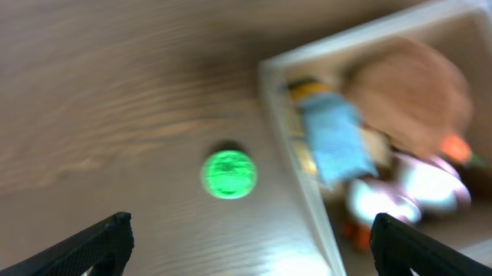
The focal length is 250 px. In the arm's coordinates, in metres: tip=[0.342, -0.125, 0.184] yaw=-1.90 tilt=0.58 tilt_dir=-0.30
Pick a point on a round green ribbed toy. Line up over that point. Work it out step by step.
Round green ribbed toy: pixel (229, 169)
Going straight down, the gripper lands at: (249, 189)
Gap right in the picture ≈ -0.022 m
Gap up in the picture ≈ 0.021 m
Picture right, in the arm's axes = (cos(yaw), sin(yaw)) = (cos(-1.90), sin(-1.90)) = (-0.323, -0.946)
Picture up, in the arm's axes = (-sin(yaw), cos(yaw)) = (0.946, -0.323)
Move = gap right × picture right + gap up × picture up = -0.022 × (-0.323, -0.946) + 0.021 × (0.946, -0.323) = (0.027, 0.014) m
Goal = tip + move = (0.342, -0.125) + (0.027, 0.014) = (0.369, -0.111) m
Distance to move = √(0.027² + 0.014²) = 0.030 m
Already lined up (within 0.02 m)? 0.030 ≥ 0.02, so no
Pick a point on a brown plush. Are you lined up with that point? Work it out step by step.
Brown plush: pixel (407, 92)
Going straight down, the gripper lands at: (249, 189)
Gap right in the picture ≈ 0.137 m
Gap up in the picture ≈ 0.089 m
Picture right, in the arm's axes = (cos(yaw), sin(yaw)) = (cos(-1.90), sin(-1.90)) = (-0.323, -0.946)
Picture up, in the arm's axes = (-sin(yaw), cos(yaw)) = (0.946, -0.323)
Move = gap right × picture right + gap up × picture up = 0.137 × (-0.323, -0.946) + 0.089 × (0.946, -0.323) = (0.040, -0.158) m
Goal = tip + move = (0.342, -0.125) + (0.040, -0.158) = (0.382, -0.283) m
Distance to move = √(0.040² + (-0.158)²) = 0.163 m
Lined up (within 0.02 m)? 0.163 ≥ 0.02, so no
